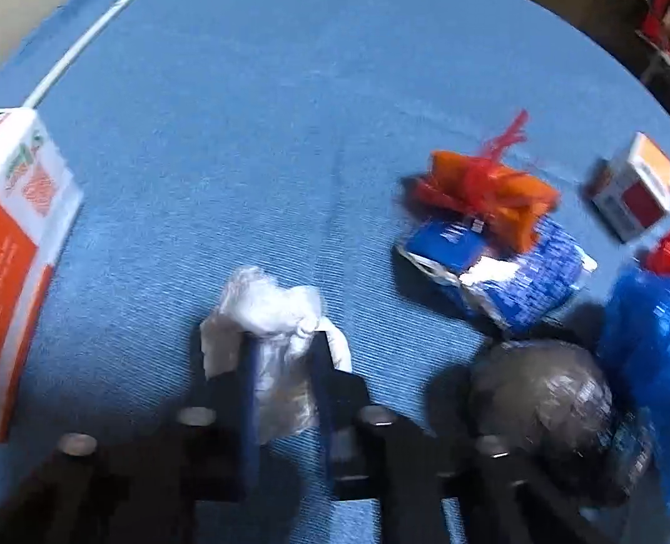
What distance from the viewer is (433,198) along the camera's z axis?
7.05 inches

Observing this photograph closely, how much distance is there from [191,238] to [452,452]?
13.6 cm

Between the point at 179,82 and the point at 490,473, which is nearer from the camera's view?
the point at 490,473

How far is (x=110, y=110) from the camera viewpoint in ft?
0.616

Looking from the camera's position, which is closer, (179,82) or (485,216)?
(485,216)

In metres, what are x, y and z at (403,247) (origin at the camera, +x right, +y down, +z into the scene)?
(0.030, -0.010, 0.166)

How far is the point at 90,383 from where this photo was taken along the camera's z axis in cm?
12.5

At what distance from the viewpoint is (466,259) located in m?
0.157

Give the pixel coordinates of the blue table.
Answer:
[279,97]

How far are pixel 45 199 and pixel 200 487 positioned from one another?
140mm

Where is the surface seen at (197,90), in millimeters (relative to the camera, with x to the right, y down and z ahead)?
(-82, -111, 205)

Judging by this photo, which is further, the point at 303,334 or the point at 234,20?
the point at 234,20

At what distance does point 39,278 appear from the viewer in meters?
0.129

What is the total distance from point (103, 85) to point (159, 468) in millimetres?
242

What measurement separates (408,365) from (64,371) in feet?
0.466

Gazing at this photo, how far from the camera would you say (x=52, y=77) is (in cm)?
19.3

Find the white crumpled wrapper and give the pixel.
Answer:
[273, 335]

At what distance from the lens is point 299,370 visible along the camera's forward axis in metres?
0.115

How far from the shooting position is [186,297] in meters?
0.149
